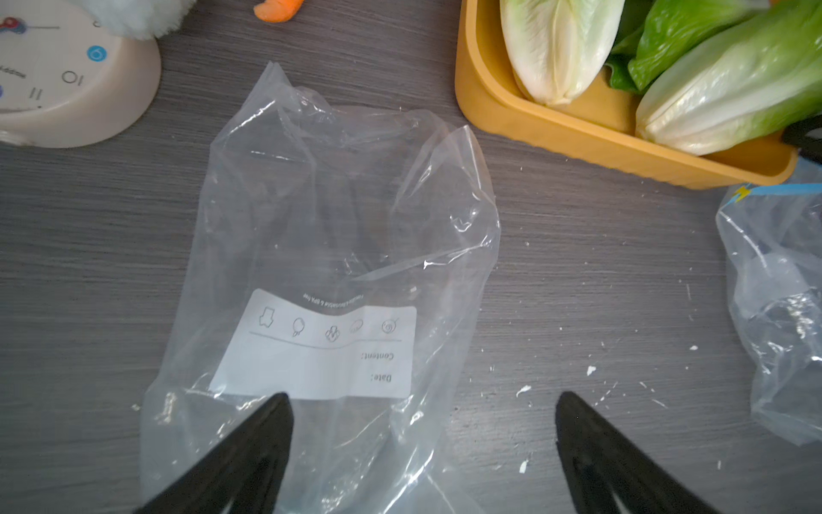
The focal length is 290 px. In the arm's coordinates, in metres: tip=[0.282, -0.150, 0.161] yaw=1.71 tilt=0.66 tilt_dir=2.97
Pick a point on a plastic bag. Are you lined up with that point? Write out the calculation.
Plastic bag: at (346, 236)
Where the gripper would land if lowered straight down: (377, 342)
Error right in the image ≈ -0.027 m
Error up in the image ≈ 0.081 m
Image right, in the arm's axes = (cos(yaw), sin(yaw)) = (cos(1.71), sin(1.71)) = (-0.139, 0.990)
Image up, in the arm's axes = (-sin(yaw), cos(yaw)) = (-0.990, -0.139)
Move = error right × image right + error up × image up = -0.027 × (-0.139, 0.990) + 0.081 × (-0.990, -0.139) = (-0.076, -0.038) m
Target = tip + move = (0.282, -0.150) + (-0.076, -0.038) = (0.206, -0.188) m
Distance to move = √((-0.076)² + (-0.038)²) = 0.085 m
Lined up (within 0.02 m)? 0.085 ≥ 0.02, so no
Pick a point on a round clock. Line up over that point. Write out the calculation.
Round clock: at (78, 77)
Where the gripper would land if lowered straight down: (377, 342)
Error right in the image ≈ -0.188 m
Error up in the image ≈ 0.159 m
Image right, in the arm's axes = (cos(yaw), sin(yaw)) = (cos(1.71), sin(1.71)) = (-0.139, 0.990)
Image up, in the arm's axes = (-sin(yaw), cos(yaw)) = (-0.990, -0.139)
Move = error right × image right + error up × image up = -0.188 × (-0.139, 0.990) + 0.159 × (-0.990, -0.139) = (-0.131, -0.208) m
Target = tip + move = (0.282, -0.150) + (-0.131, -0.208) = (0.151, -0.358) m
Distance to move = √((-0.131)² + (-0.208)²) = 0.246 m
Lined up to begin with (within 0.02 m)? 0.246 ≥ 0.02, so no
